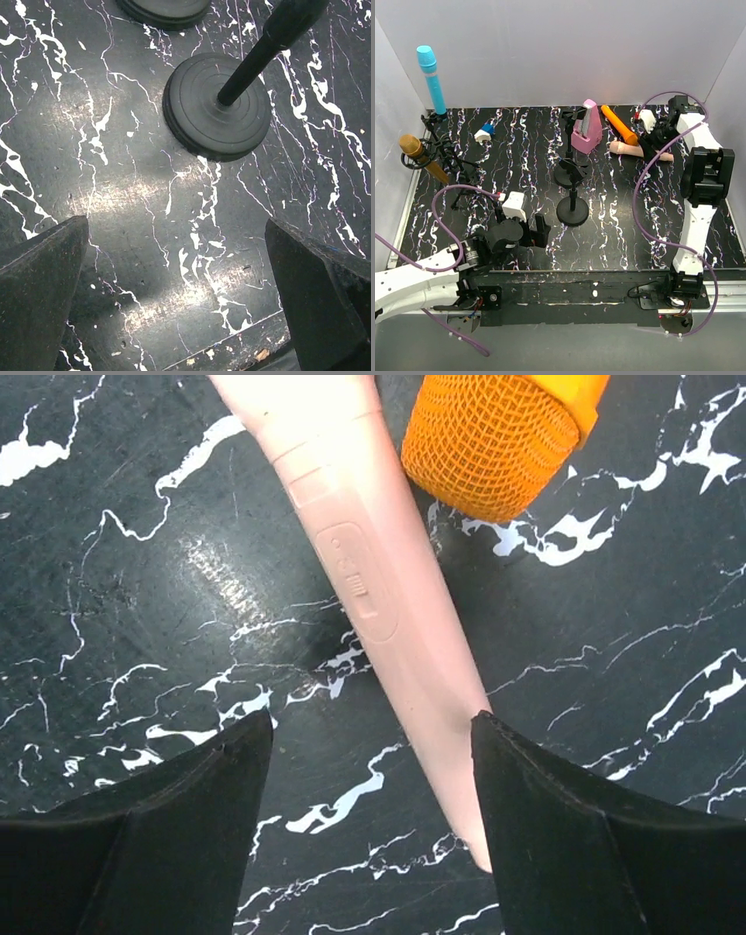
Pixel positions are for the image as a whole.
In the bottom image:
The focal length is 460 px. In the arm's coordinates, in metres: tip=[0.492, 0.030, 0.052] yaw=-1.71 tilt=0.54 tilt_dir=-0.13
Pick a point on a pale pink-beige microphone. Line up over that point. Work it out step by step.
Pale pink-beige microphone: at (373, 596)
Where the gripper would land: (370, 680)
Gap right in the picture ~ 0.001 m
Gap up in the picture ~ 0.041 m
Picture right, in the arm's axes = (cos(yaw), sin(yaw)) = (cos(-1.71), sin(-1.71)) = (-0.139, -0.990)
Picture up, in the arm's axes = (-sin(yaw), cos(yaw)) = (0.990, -0.139)
Move = gap right * picture right + gap up * picture up = 0.001 * (-0.139, -0.990) + 0.041 * (0.990, -0.139) = (0.040, -0.007) m
Goal = tip + move = (0.492, 0.030) + (0.040, -0.007) = (0.532, 0.023) m
Distance to move = sqrt(0.040**2 + (-0.007)**2) = 0.041 m
Lined up before moving (within 0.02 m)? 0.041 >= 0.02, so no
